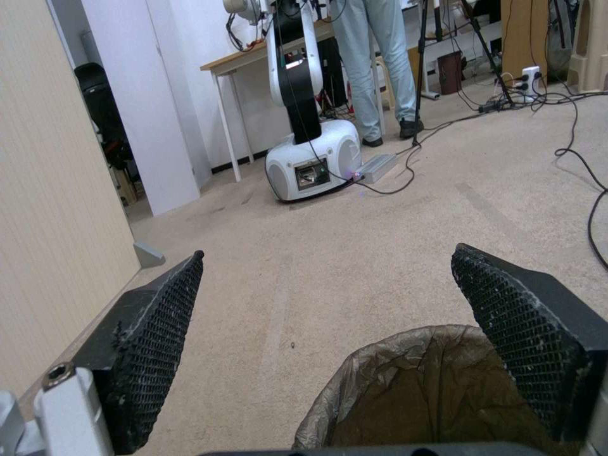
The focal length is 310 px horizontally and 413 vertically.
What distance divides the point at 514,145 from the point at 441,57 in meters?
1.712

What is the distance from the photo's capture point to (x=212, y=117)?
2.849 m

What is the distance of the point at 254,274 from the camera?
1.200 m

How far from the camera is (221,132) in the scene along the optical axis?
289.3 centimetres

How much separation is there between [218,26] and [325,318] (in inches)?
97.55

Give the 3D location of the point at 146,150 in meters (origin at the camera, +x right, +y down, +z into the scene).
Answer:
(-1.180, -0.448, 2.300)

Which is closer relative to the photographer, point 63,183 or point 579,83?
point 63,183

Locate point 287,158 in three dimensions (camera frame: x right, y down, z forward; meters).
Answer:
(-0.083, -0.279, 1.611)

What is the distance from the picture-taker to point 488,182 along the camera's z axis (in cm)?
122.5

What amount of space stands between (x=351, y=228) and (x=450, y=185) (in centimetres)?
45.2

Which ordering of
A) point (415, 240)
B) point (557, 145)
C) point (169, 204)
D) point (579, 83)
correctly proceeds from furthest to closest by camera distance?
1. point (169, 204)
2. point (579, 83)
3. point (557, 145)
4. point (415, 240)

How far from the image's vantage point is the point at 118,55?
2122mm

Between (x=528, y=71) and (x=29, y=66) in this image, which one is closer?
(x=29, y=66)

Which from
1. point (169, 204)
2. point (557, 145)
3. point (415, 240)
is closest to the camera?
point (415, 240)

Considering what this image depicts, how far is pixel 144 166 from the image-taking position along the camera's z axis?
2324 mm

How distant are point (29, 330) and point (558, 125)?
7.301 ft

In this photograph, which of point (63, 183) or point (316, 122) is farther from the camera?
point (316, 122)

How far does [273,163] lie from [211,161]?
1.503 m

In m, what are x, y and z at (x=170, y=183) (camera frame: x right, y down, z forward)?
(-1.034, -0.272, 2.385)

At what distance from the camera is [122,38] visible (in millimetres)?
2102

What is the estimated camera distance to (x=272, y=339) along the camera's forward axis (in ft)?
2.851

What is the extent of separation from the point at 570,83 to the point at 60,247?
2709 mm

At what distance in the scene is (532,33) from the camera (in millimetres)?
2065
